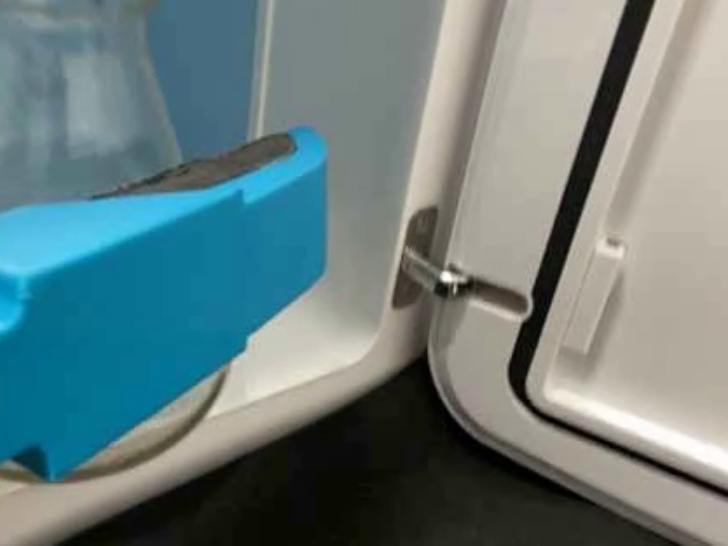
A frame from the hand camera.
Straight-line distance, point column 330, row 290 to the metal hinge at column 440, row 278? Approximately 2 in.
What depth does the camera see the metal hinge at column 440, row 278 at? Approximately 9 in.
What's the camera's distance to point column 367, row 321? Approximately 10 in.
Who's closer to the camera, point column 13, row 541 or point column 309, row 6? Point column 13, row 541.
How far away from the viewer does point column 426, row 309 sit? Approximately 10 in.
i need the depth for point column 330, row 290 Approximately 10 in.
Q: distance between point column 13, row 541 and point column 367, row 321? Approximately 5 in.
